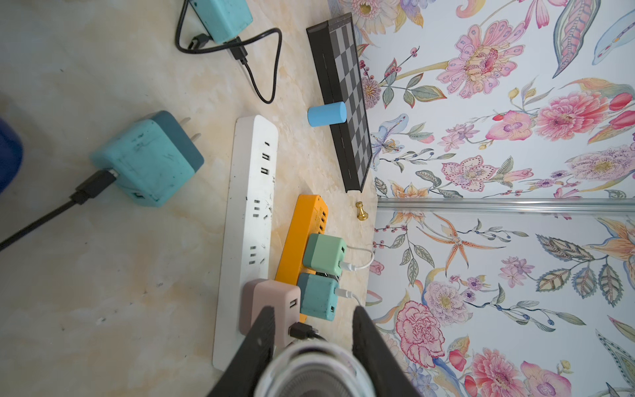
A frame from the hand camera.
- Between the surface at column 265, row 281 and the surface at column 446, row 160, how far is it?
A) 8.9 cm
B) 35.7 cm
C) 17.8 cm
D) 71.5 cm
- D)
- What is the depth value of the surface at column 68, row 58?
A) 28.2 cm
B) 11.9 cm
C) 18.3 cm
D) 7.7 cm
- B)
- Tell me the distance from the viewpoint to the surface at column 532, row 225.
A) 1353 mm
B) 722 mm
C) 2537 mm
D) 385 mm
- B)
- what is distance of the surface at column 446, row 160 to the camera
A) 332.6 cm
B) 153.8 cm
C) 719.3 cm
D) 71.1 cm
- D)
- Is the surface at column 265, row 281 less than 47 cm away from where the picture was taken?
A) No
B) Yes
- B)
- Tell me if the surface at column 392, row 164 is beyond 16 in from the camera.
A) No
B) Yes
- B)
